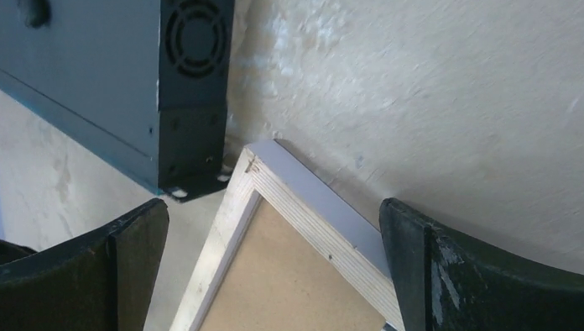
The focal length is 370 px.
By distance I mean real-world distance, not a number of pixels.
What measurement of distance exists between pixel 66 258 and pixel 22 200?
539 mm

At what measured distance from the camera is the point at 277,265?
0.19 metres

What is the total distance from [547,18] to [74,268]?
145 millimetres

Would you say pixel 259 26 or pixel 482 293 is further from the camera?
pixel 259 26

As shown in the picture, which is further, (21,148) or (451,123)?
(21,148)

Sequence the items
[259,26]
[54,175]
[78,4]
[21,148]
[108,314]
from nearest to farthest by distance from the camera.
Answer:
[108,314], [259,26], [78,4], [54,175], [21,148]

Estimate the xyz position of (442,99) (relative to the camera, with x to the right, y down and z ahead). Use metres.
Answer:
(0.054, -0.024, 0.132)

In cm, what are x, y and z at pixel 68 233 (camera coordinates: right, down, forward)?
(-25.8, 7.8, 40.7)

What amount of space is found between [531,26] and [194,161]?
0.15m

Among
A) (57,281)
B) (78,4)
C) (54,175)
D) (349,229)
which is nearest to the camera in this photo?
(57,281)

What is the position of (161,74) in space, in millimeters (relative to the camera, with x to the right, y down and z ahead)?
(-60, -41, 164)

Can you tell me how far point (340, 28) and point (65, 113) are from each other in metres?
0.19

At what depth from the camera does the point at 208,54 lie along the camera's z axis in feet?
0.59

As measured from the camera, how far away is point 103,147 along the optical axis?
21.2 cm

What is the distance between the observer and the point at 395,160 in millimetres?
148

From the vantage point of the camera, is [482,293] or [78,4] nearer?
[482,293]

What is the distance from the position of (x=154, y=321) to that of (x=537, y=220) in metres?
0.30

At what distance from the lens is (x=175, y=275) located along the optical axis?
10.75 inches

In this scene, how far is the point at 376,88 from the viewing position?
147 millimetres

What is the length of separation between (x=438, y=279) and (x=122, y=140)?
6.71 inches

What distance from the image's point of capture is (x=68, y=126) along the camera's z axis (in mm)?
239

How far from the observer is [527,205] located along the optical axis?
123 mm

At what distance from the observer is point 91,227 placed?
359 mm
